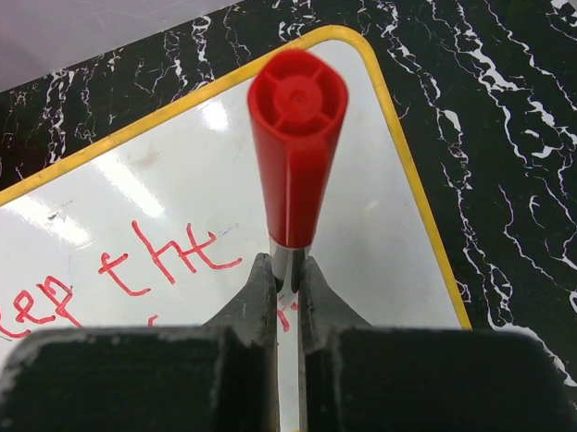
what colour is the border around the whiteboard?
Yellow-orange
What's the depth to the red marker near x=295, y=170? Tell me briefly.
From the lens, the red marker near x=295, y=170 is about 54 mm away.
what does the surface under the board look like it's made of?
It looks like black marble with white veins, or something printed to look like it.
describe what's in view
A black gripper is holding a red marker upright, with its end pointing toward the camera. Below it is a whiteboard with a rounded corner and red handwriting on it. The board rests on a dark surface with white marble-like veins.
